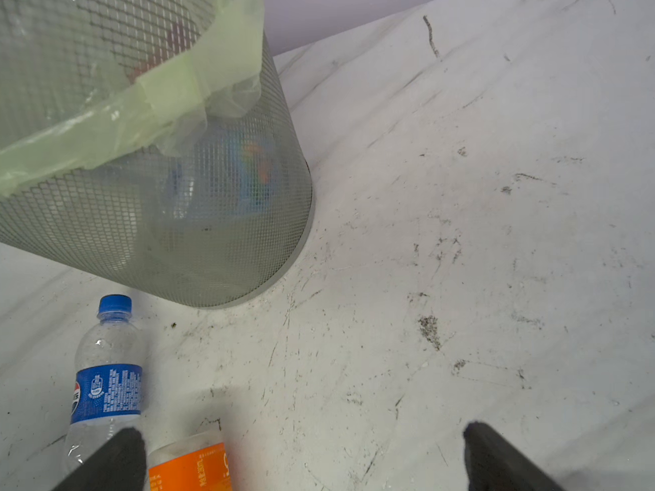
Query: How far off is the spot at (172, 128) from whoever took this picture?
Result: Around 5.4 inches
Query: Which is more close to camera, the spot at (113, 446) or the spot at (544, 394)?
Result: The spot at (113, 446)
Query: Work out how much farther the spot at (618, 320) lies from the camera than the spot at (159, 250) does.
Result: Around 2.4 inches
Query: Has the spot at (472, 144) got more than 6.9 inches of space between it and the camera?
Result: Yes
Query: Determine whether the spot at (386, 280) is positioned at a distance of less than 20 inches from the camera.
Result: Yes
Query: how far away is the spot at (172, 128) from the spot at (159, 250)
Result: Around 3.7 inches
